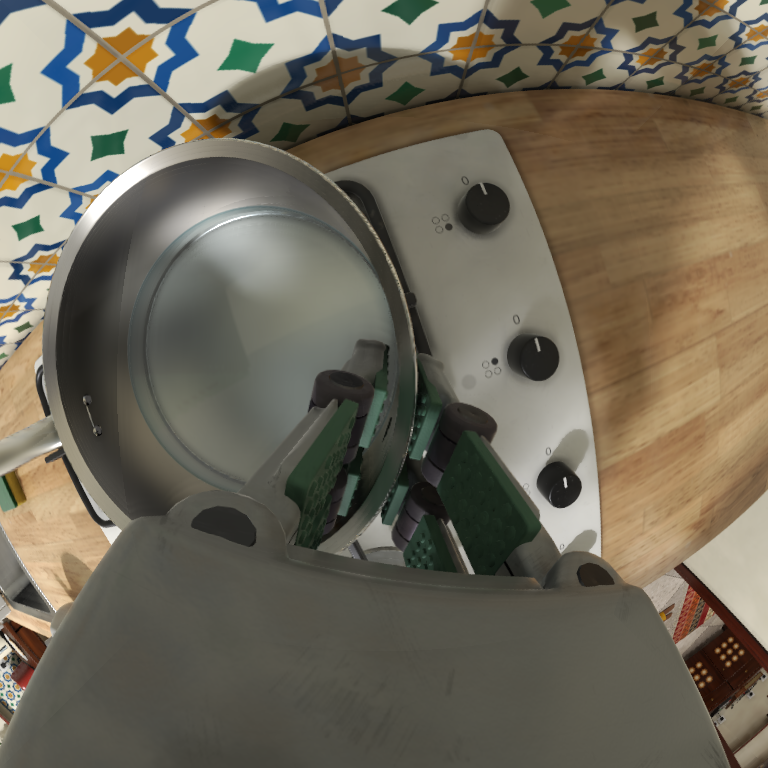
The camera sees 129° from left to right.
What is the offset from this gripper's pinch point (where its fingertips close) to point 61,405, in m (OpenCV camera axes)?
(-0.161, -0.004, -0.013)

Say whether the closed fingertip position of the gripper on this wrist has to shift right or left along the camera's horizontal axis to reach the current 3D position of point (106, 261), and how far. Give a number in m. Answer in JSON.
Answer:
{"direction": "left", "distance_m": 0.139}

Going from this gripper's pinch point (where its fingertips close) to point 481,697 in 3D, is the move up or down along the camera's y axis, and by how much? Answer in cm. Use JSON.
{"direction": "down", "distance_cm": 1.5}

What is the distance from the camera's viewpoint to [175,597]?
23mm

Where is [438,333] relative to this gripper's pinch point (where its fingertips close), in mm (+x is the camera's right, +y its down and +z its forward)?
(42, -53, 129)

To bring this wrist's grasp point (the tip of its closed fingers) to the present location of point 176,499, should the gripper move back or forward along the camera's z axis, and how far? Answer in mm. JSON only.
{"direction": "forward", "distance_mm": 29}

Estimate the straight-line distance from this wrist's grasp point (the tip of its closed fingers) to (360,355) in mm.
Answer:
30

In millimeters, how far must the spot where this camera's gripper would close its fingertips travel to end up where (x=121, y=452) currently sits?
150

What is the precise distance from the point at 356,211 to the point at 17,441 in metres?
0.246

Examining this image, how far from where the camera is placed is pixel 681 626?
1537 millimetres

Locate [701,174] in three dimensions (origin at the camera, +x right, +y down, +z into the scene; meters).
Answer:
(0.371, -0.245, 0.216)

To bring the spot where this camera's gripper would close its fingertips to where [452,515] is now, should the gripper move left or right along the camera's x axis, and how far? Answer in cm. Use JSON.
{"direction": "right", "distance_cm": 1.7}

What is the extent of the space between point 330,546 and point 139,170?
0.165m

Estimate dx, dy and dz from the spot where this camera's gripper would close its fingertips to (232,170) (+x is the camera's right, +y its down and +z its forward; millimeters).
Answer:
(-60, -99, -22)

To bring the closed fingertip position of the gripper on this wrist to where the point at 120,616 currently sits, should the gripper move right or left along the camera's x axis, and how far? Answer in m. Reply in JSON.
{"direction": "left", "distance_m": 0.023}

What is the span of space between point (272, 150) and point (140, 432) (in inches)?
6.85

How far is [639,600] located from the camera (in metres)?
0.035

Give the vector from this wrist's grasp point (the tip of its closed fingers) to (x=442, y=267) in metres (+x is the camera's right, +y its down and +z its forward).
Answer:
(0.045, -0.104, 0.119)

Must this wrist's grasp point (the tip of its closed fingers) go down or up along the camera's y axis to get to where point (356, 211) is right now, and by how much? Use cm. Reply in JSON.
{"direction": "up", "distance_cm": 6.5}

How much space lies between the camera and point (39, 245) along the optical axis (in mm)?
160
